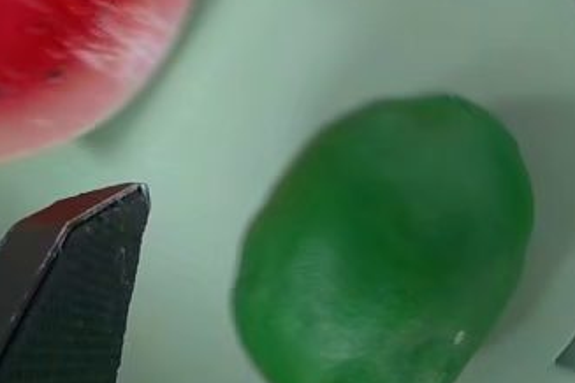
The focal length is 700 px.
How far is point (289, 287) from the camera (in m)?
0.139
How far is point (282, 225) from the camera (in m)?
0.144
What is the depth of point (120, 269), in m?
0.092
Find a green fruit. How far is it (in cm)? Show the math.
Position in the image: (385, 259)
Edges: (279, 180), (489, 331)
Size in the image = sqrt((489 - 279)^2 + (331 - 180)^2) = 259 px
Real size: about 5.3 cm
Depth = focal length * real size / size in the image = 700 * 5.3 / 259 = 14.3 cm
